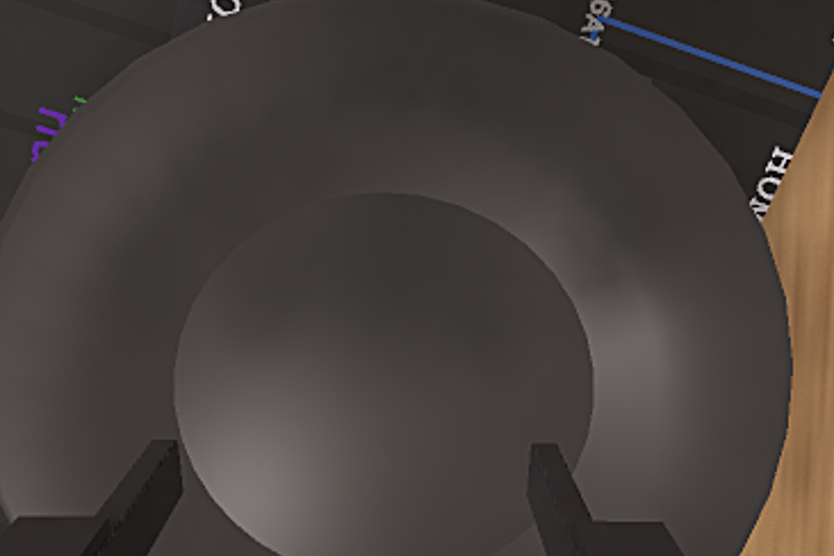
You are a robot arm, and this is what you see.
### how much do i slide the jaws over and up or down so they're lined up on the plate at x=383, y=313
Approximately 0.6 centimeters to the right and 2.6 centimeters up.

### How far does the arm still need to advance before the fingertips are even with the plate at x=383, y=313?
Looks like 4.2 centimeters.

